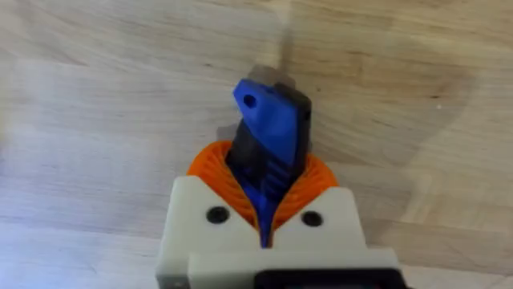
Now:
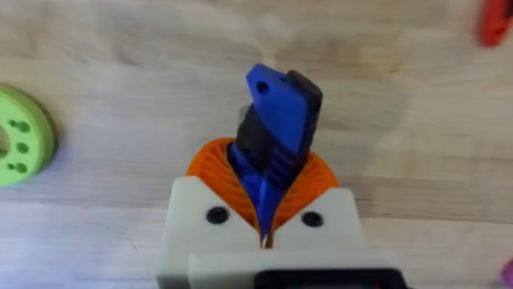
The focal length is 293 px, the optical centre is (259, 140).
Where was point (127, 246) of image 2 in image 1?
[87, 270]
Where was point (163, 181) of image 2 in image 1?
[125, 207]
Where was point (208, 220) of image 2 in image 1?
on the gripper
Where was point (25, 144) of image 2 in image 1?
out of view
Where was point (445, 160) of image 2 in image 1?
[481, 209]
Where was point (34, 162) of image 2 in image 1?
out of view
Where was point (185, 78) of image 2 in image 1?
[149, 86]
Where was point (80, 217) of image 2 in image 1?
[30, 237]
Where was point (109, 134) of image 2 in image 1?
[55, 149]
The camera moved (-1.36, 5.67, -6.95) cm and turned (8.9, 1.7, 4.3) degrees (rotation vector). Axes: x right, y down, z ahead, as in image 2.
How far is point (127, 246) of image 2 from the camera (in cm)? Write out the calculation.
In image 1: (87, 270)
Lens distortion: small
With the camera's turn undone = (87, 270) rotated by (-8.9, -1.7, -4.3) degrees = (72, 347)
Parallax in y = 347 - 246 = 101 px
Pixels from centre = 347 - 140 = 207 px
Depth = (focal length * move down - pixels from centre * move ahead) / parallax = (293 * 5.67 - 207 * (-6.95)) / 101 = (1661.31 - (-1438.65)) / 101 = 3099.96 / 101 = 30.7 cm
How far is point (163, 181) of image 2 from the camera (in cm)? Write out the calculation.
In image 1: (125, 207)
Lens distortion: small
With the camera's turn undone = (125, 207) rotated by (-8.9, -1.7, -4.3) degrees = (114, 270)
Parallax in y = 270 - 181 = 89 px
Pixels from centre = 270 - 140 = 130 px
Depth = (focal length * move down - pixels from centre * move ahead) / parallax = (293 * 5.67 - 130 * (-6.95)) / 89 = (1661.31 - (-903.5)) / 89 = 2564.81 / 89 = 28.8 cm
